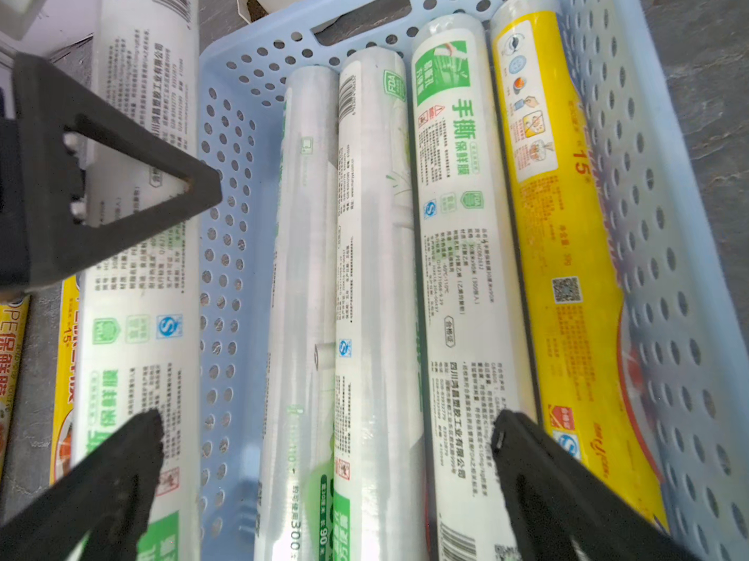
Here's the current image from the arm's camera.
Measured along the approach axis, the fingertips are short of the white roll near (138, 321) by 2 inches.
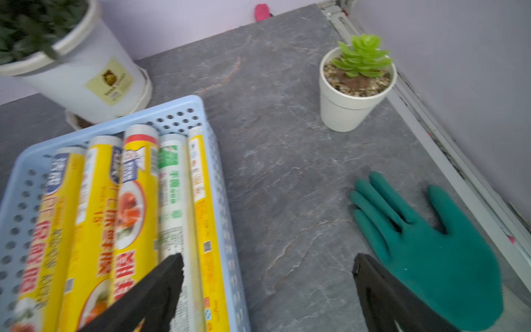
Measured along the approach axis, the fingertips are short of the small pot near (350, 103) by 7 inches.
